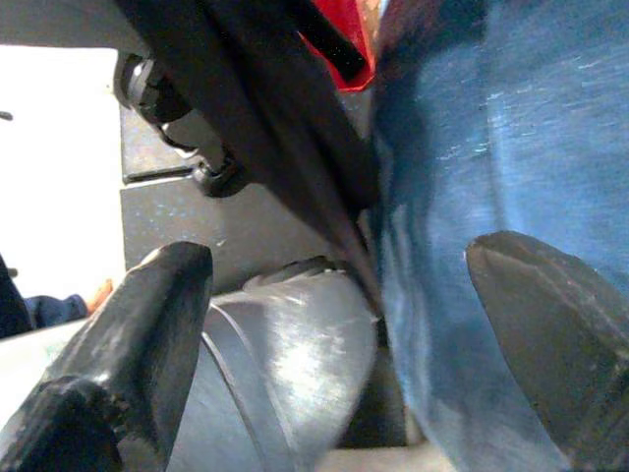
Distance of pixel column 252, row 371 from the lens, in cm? 13.7 cm
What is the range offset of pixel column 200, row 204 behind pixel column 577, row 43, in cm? 59.9 cm
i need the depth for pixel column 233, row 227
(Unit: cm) 70.9 cm
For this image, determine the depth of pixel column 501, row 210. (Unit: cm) 15.1 cm
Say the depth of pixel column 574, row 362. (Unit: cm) 6.8 cm
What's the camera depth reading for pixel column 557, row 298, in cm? 7.0 cm
